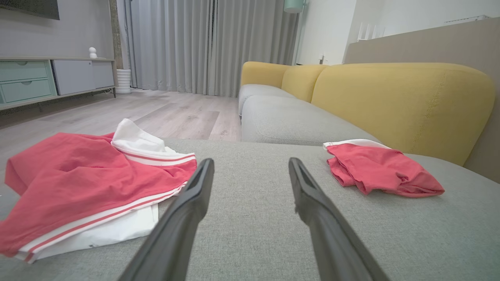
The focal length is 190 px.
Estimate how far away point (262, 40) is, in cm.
341.4
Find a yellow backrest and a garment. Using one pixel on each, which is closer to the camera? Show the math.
Yellow backrest: pixel (419, 104), depth ≈ 69.5 cm
Garment: pixel (372, 167), depth ≈ 33.6 cm
Comparison: 33.6 < 69.5
Answer: garment
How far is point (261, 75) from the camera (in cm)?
278.9
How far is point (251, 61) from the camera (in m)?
2.829
